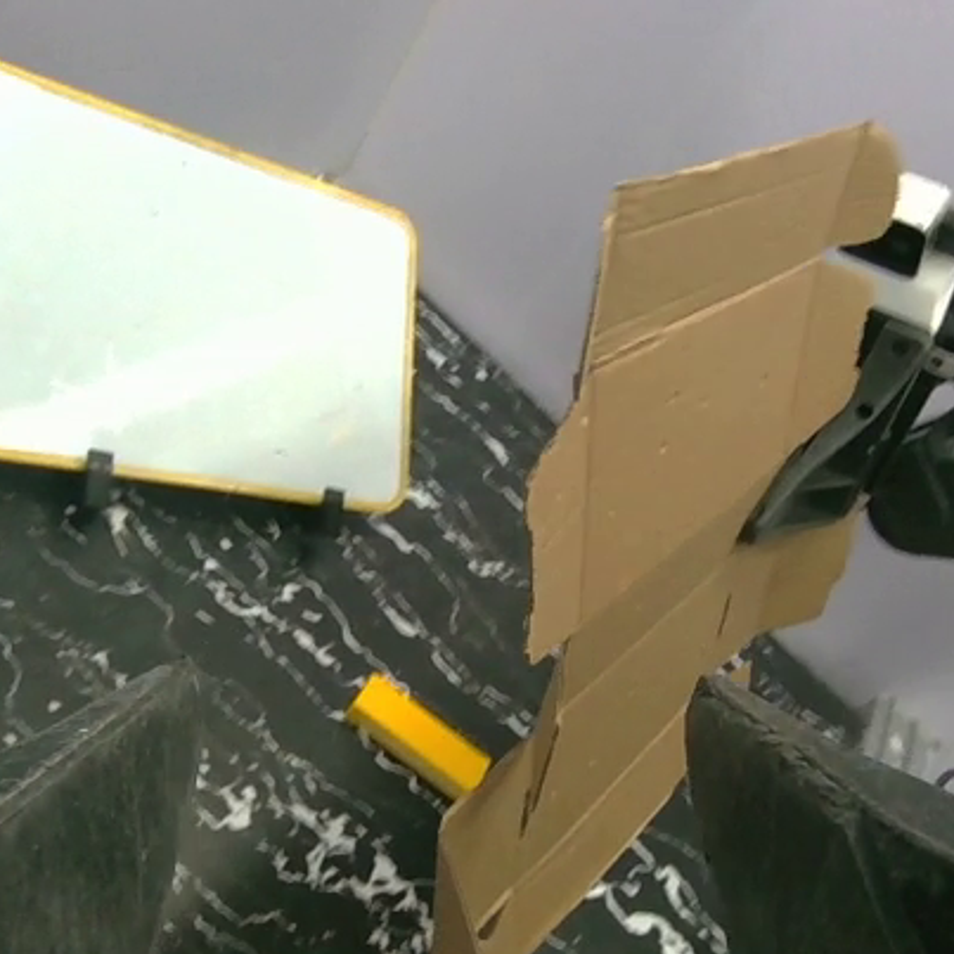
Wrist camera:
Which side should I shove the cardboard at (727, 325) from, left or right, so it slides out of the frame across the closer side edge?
left

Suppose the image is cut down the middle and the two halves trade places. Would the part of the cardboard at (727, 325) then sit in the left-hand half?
yes

